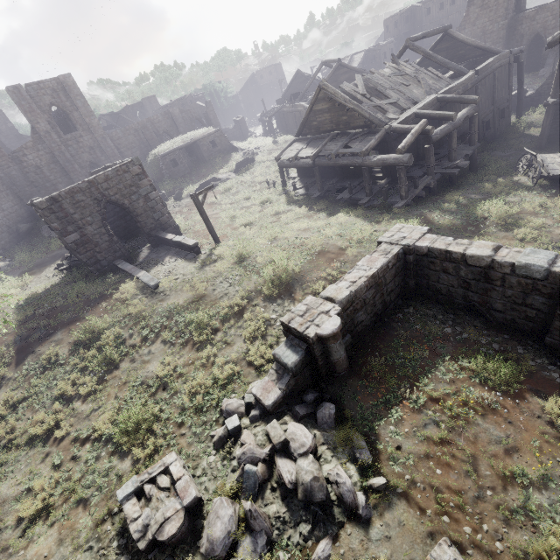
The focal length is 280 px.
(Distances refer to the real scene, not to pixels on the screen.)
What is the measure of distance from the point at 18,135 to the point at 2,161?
2038 cm

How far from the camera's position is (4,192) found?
27.1 metres

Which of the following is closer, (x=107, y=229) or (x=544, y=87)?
(x=107, y=229)

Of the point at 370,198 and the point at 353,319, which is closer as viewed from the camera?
the point at 353,319

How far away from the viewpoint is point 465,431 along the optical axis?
6.38 m

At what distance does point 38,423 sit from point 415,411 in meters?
11.4

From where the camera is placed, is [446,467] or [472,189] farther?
[472,189]

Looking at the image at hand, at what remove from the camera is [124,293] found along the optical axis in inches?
537

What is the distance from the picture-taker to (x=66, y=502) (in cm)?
689

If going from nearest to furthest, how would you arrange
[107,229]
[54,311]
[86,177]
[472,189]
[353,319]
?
[353,319] → [54,311] → [472,189] → [107,229] → [86,177]

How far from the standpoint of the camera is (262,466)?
20.4ft

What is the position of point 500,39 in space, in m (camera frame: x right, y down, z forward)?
(27.07, -29.54, 34.44)

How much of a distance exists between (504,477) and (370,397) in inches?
115

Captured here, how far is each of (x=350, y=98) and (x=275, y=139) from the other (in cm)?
2079

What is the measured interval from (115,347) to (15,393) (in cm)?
364

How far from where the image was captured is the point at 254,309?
38.0 ft

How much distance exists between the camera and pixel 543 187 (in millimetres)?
14203

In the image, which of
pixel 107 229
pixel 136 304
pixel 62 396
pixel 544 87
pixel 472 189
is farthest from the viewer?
pixel 544 87

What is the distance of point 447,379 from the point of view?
294 inches

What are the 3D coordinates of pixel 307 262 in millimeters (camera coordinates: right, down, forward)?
(1280, -793, 13008)

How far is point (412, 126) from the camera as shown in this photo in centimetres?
1558

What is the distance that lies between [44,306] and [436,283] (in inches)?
698

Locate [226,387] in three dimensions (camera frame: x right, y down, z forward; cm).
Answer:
(-170, 339, 884)
